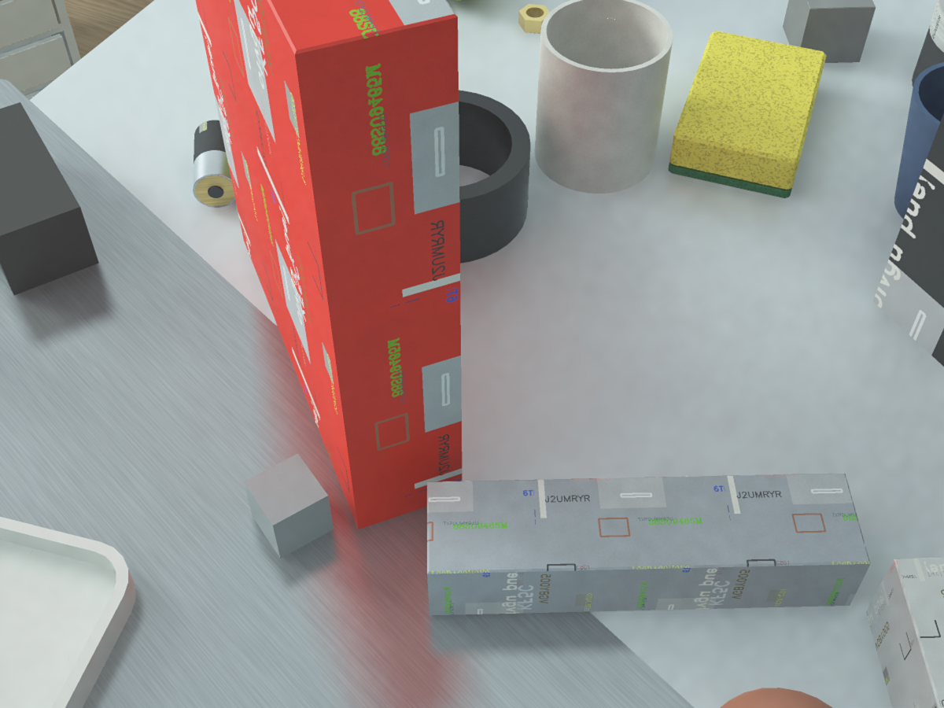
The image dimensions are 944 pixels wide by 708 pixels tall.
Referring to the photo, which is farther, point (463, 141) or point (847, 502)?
point (463, 141)

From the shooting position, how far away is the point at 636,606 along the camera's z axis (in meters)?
0.53

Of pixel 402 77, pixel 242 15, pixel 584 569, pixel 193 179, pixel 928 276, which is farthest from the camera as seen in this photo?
pixel 193 179

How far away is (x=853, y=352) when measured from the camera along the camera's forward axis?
2.061 feet

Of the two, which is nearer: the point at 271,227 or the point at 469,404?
the point at 271,227

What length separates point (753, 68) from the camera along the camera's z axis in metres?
0.74

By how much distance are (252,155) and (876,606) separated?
1.101 ft

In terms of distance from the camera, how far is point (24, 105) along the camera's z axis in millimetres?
763

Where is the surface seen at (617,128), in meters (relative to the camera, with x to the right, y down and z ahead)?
(0.083, -0.128, 0.673)

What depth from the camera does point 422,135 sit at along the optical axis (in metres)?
0.40

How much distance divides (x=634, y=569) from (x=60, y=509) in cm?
27.1

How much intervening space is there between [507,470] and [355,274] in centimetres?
17.9

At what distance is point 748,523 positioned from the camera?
0.52 m

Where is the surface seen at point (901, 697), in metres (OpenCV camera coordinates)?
(0.177, 0.141, 0.489)

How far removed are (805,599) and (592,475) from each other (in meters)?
0.11

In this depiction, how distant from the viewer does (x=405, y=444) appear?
0.52 meters

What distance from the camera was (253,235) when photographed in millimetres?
620
